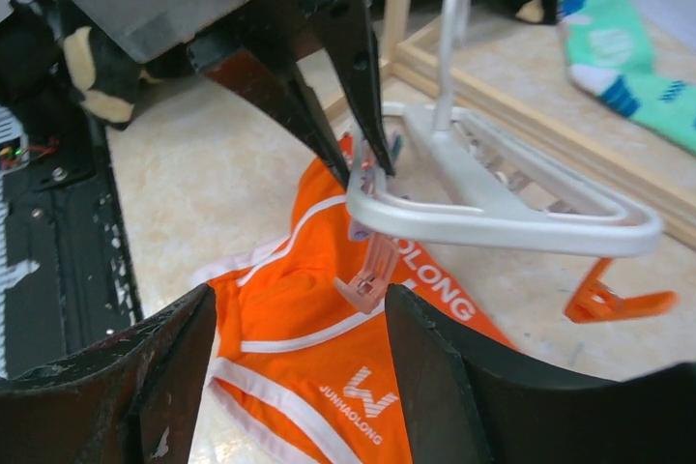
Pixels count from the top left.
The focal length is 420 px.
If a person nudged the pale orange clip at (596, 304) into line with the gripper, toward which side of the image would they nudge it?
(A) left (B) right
(A) left
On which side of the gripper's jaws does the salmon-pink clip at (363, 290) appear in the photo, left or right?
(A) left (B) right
(B) right
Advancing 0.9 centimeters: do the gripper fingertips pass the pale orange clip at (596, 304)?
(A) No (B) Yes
(A) No
